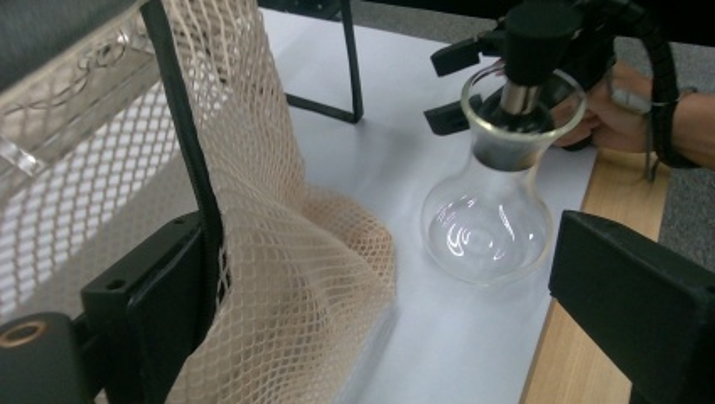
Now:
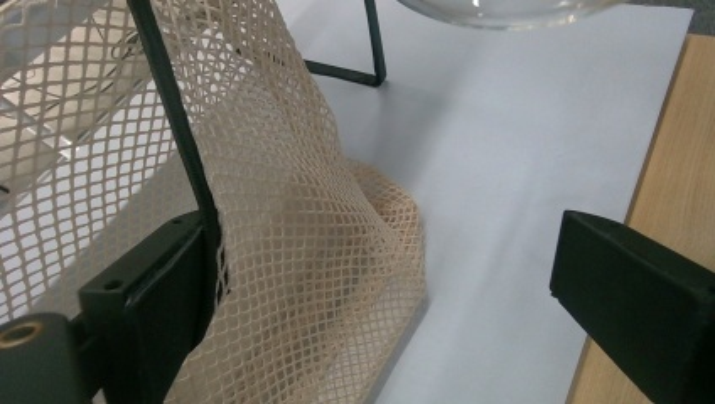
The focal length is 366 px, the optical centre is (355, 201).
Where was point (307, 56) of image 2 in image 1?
[289, 90]
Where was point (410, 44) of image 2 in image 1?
[385, 86]
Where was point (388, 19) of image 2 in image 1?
[367, 60]
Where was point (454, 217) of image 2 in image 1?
[423, 247]
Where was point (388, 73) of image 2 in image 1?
[365, 111]
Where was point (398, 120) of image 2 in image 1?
[374, 155]
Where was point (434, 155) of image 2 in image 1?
[405, 190]
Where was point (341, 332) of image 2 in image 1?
[320, 352]
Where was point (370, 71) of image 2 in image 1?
[348, 108]
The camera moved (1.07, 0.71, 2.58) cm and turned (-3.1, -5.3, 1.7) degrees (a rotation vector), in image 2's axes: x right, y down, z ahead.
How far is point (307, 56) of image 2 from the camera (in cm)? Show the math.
In image 1: (289, 90)
Lens distortion: small
Corrected for the turn = (289, 90) rotated by (3.1, 5.3, -1.7) degrees = (319, 71)
Disparity in y = 71 − 56 = 15 px
Pixels from centre = 71 − 201 = -130 px
Depth = (focal length × move down − pixels from centre × move ahead) / disparity = (366 × 0.71 − (-130) × 2.58) / 15 = (259.86 − (-335.4)) / 15 = 595.26 / 15 = 39.7 cm
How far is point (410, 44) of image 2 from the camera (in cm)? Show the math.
In image 1: (385, 86)
Lens distortion: small
Corrected for the turn = (385, 86) rotated by (3.1, 5.3, -1.7) degrees = (416, 61)
Disparity in y = 61 − 44 = 17 px
Pixels from centre = 61 − 201 = -140 px
Depth = (focal length × move down − pixels from centre × move ahead) / disparity = (366 × 0.71 − (-140) × 2.58) / 17 = (259.86 − (-361.2)) / 17 = 621.06 / 17 = 36.5 cm
